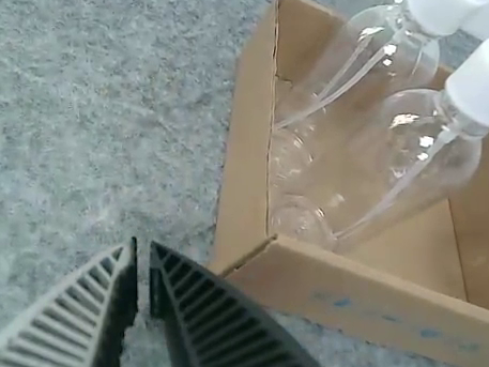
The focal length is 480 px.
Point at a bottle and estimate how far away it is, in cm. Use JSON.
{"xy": [383, 52], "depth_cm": 18.6}
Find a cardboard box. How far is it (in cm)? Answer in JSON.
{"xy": [457, 264], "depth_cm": 23.9}
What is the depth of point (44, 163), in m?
0.183
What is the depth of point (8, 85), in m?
0.193
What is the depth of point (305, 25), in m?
0.238
